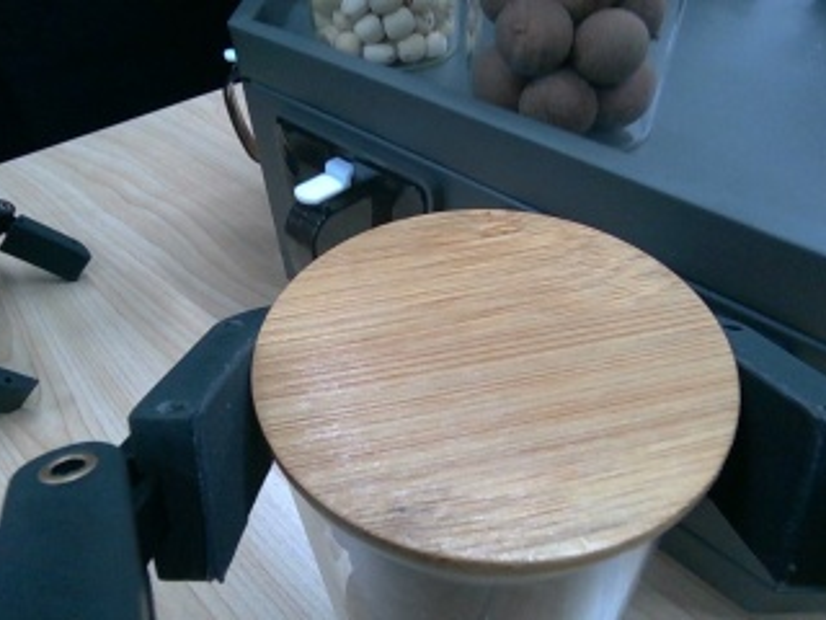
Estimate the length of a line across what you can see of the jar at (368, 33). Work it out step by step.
Physical size ≈ 5.2 cm
Edges: (316, 33), (458, 33)
Size in the image = 458 - 316 = 142 px
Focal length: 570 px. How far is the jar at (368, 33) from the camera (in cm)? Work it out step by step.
Depth = focal length * physical size / size in the image = 570 * 5.2 / 142 = 20.9 cm
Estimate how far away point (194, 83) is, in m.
1.095
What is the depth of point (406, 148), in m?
0.163
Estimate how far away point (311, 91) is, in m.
0.181
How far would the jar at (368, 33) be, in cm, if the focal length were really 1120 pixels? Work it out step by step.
Depth = focal length * physical size / size in the image = 1120 * 5.2 / 142 = 41.0 cm
